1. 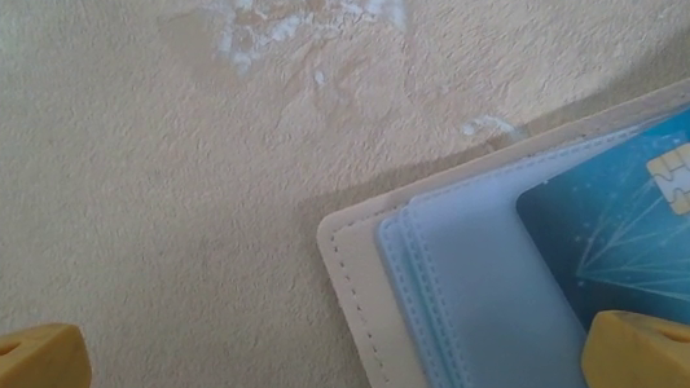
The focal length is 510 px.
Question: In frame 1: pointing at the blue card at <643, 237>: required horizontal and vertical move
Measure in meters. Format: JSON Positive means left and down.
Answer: {"left_m": -0.059, "down_m": -0.017}

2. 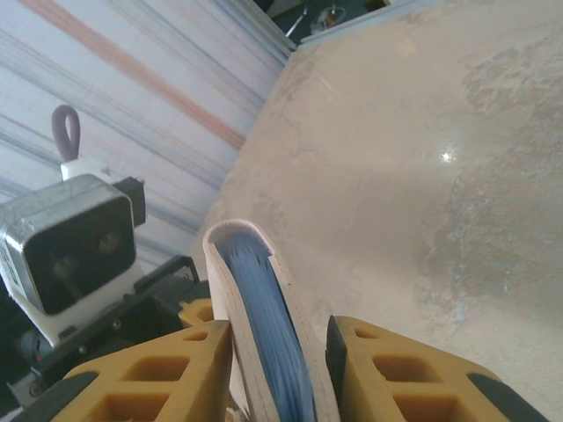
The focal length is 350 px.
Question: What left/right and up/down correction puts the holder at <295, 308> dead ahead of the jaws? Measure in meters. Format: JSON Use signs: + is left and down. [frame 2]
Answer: {"left_m": -0.003, "down_m": -0.010}

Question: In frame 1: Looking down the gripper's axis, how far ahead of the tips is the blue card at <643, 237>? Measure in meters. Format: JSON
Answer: {"value_m": 0.009}

